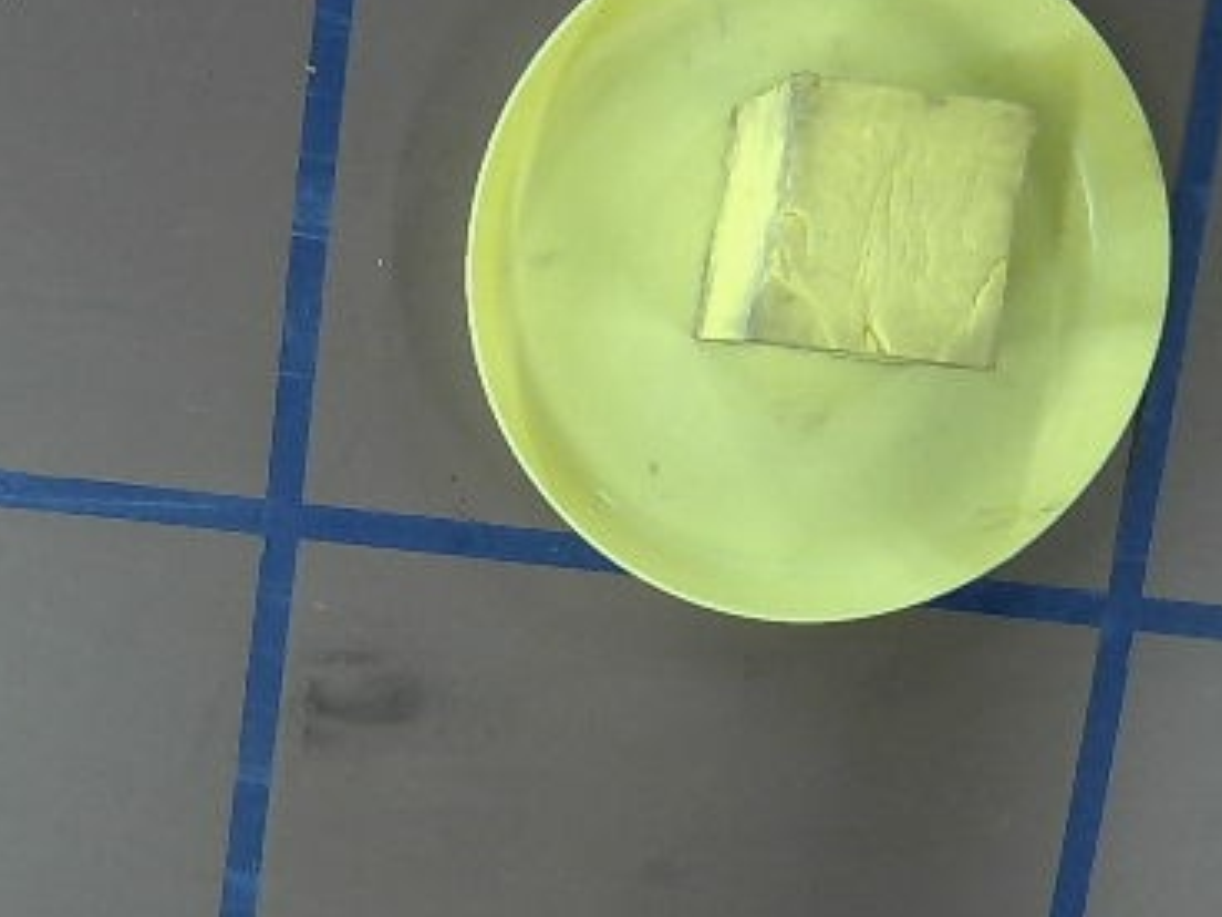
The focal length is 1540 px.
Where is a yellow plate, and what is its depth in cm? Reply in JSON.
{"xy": [778, 483], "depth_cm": 42.1}
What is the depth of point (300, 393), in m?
0.416
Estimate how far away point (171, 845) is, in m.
0.432
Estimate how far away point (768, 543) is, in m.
0.422
